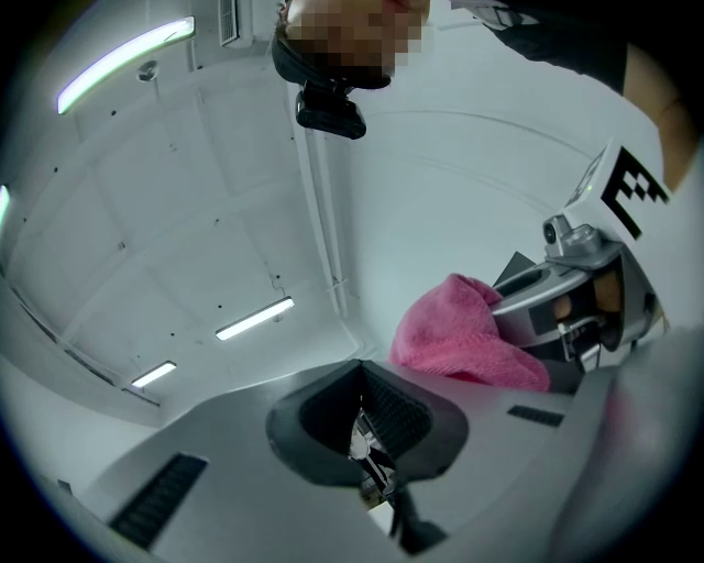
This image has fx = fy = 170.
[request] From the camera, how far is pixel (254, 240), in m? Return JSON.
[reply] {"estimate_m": 1.929}
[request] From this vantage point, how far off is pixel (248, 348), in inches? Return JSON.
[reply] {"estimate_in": 106.4}
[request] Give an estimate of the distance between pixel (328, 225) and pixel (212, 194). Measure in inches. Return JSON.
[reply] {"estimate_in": 53.4}
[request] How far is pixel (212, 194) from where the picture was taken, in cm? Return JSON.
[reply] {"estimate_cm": 134.3}
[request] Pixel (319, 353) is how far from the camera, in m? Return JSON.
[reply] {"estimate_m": 2.783}
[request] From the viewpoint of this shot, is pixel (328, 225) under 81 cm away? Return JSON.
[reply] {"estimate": false}
